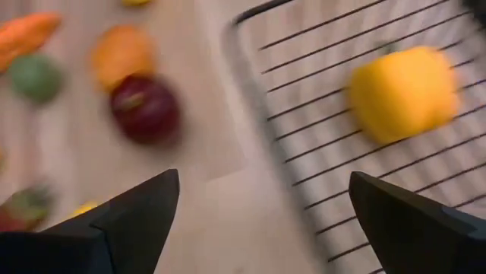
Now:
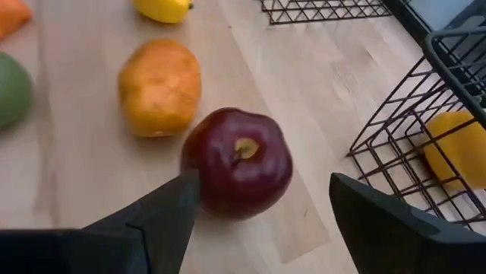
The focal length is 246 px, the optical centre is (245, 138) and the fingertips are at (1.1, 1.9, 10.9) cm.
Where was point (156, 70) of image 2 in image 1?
[108, 50]
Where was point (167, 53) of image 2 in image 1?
[117, 36]
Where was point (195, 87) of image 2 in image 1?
[139, 57]
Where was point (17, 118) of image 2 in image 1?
[51, 95]
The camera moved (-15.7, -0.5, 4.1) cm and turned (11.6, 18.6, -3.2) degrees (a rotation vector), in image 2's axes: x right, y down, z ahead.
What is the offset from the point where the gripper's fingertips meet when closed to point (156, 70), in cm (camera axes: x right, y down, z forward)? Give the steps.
In image 1: (108, 50)
Lens distortion: small
Without the rotation = (108, 50) rotated by (-11.6, -18.6, 3.2) degrees = (-5, 76)
Shift in x = -5 - 156 = -161 px
Pixels from centre = -5 - 245 = -250 px
Depth = (focal length × move right - pixels from centre × move ahead) / shift = (246 × (-15.7) - (-250) × 4.1) / (-161) = (-3862.2 - (-1025)) / (-161) = -2837.2 / (-161) = 17.6 cm
Right of the camera = (x - centre x) × depth / focal length = (156 - 245) × 17.6 / 246 = -6.4 cm
Down from the camera = (y - centre y) × depth / focal length = (70 - 138) × 17.6 / 246 = -4.9 cm
From the fingertips = (right, down, depth) - fingertips = (-6.4, -4.9, 17.6) - (1.1, 1.9, 10.9) = (-7.5, -6.8, 6.7) cm
Is that point where the fingertips would close? no
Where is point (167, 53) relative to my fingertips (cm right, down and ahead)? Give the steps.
In image 1: (117, 36)
Lens distortion: small
Without the rotation = (117, 36) rotated by (-11.6, -18.6, 3.2) degrees = (12, 62)
Shift in x = 12 - 167 = -155 px
Pixels from centre = 12 - 245 = -233 px
Depth = (focal length × move right - pixels from centre × move ahead) / shift = (246 × (-15.7) - (-233) × 4.1) / (-155) = (-3862.2 - (-955.3)) / (-155) = -2906.9 / (-155) = 18.8 cm
Right of the camera = (x - centre x) × depth / focal length = (167 - 245) × 18.8 / 246 = -6.0 cm
Down from the camera = (y - centre y) × depth / focal length = (53 - 138) × 18.8 / 246 = -6.5 cm
From the fingertips = (right, down, depth) - fingertips = (-6.0, -6.5, 18.8) - (1.1, 1.9, 10.9) = (-7.1, -8.4, 7.9) cm
Is that point where the fingertips would close? no
